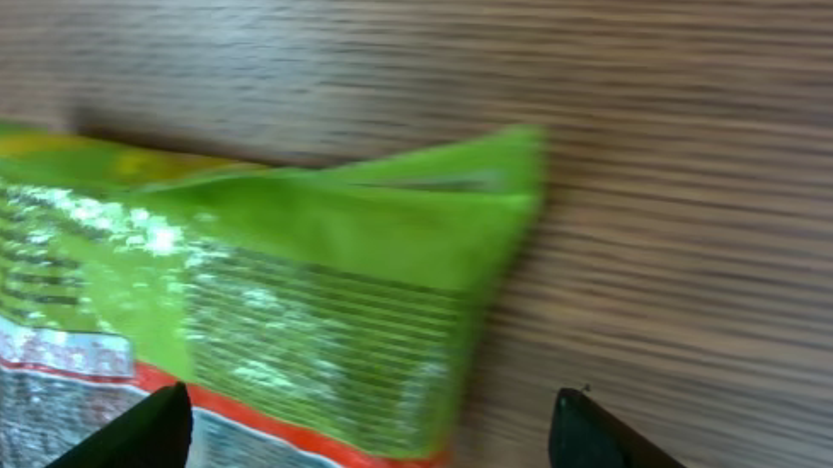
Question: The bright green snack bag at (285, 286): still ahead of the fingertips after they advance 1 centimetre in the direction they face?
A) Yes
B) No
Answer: A

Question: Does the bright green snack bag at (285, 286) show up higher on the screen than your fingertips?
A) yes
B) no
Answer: A

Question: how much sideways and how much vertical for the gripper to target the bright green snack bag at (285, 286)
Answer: 1.7 centimetres left / 1.0 centimetres up

